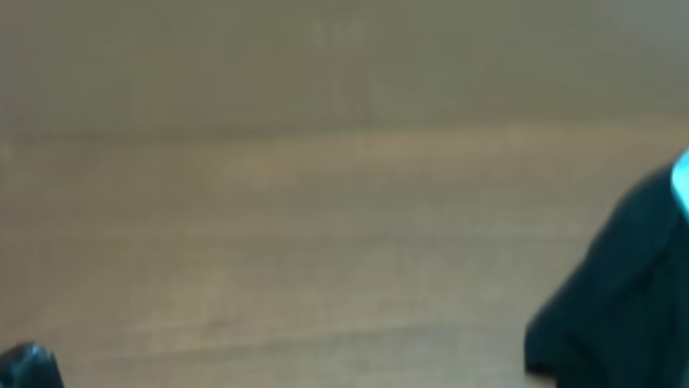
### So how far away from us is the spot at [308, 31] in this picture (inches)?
Approx. 25.4 inches.

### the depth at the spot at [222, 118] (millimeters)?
Approx. 739 millimeters.

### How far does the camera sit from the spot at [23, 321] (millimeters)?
Approx. 598 millimeters.

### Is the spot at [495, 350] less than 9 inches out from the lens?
No.

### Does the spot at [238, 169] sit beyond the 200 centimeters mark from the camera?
No.

